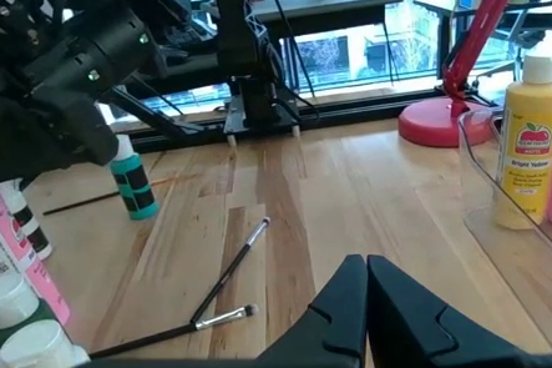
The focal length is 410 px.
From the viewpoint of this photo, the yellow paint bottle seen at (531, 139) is 35 cm away.
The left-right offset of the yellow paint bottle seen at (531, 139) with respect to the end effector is 16 cm right.
